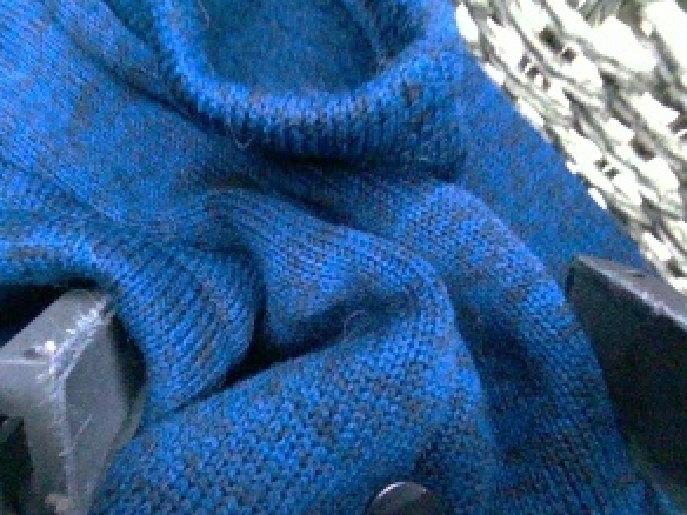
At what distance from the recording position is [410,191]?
0.285 feet

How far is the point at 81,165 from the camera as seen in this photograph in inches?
3.50

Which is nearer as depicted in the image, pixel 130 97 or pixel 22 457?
pixel 22 457

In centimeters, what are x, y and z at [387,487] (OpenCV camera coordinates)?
(0.6, 3.1, 7.0)

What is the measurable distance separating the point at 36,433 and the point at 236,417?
25 mm

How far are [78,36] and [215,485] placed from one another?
0.274 ft

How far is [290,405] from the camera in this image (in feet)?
0.226

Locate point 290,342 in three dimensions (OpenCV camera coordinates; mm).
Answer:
(-9, 14, 83)

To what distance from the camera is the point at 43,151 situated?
0.286 feet

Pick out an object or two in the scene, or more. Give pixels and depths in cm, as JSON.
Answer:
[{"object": "garment", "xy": [288, 205], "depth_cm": 8.7}]

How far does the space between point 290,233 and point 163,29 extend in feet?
0.142

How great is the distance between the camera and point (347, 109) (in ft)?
0.261

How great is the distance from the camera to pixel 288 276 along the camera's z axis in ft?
0.269

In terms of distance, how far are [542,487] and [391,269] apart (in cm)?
4.0

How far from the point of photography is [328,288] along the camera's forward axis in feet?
0.264

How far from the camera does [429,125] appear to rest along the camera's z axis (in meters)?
0.085

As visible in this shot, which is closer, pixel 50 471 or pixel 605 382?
pixel 50 471
